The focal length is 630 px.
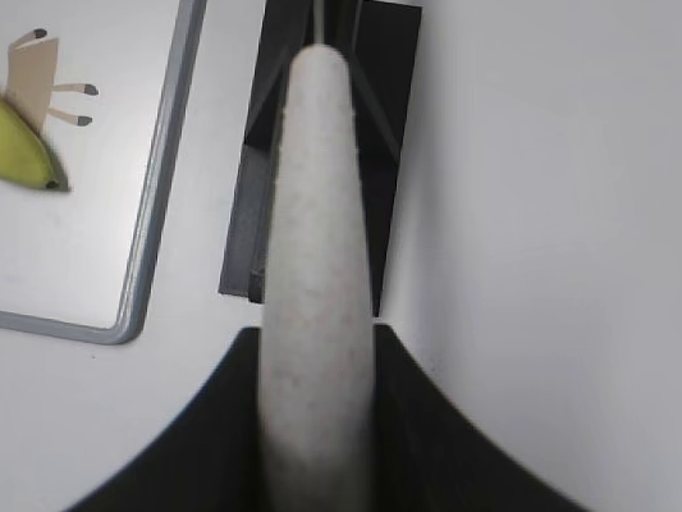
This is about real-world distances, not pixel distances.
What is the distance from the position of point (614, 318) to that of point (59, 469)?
27.6cm

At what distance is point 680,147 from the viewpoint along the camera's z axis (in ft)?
1.041

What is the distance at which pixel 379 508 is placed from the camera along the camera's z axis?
0.311 ft

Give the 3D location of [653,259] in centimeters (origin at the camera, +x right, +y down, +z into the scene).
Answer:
(15.2, 0.1, 31.3)

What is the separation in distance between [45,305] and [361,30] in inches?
8.08

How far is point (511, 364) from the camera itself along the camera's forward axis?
0.309 m

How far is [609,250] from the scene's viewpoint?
12.34 inches

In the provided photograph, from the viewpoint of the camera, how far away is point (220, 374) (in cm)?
9.7

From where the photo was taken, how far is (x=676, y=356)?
0.311 m

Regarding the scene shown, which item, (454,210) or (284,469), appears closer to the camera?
(284,469)

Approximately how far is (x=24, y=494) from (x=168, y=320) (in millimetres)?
105

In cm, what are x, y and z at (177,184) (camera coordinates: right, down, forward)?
(-8.2, -3.5, 31.1)

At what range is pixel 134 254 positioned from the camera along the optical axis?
30.2 centimetres

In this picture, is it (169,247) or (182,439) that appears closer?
(182,439)

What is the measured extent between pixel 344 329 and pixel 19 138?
0.782 feet

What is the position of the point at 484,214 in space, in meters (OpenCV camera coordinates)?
(0.071, -0.021, 0.313)

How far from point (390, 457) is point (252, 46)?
0.883 ft

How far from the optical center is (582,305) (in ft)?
1.021

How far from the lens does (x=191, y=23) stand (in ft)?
1.017

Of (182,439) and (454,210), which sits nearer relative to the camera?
(182,439)

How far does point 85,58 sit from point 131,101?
0.032m
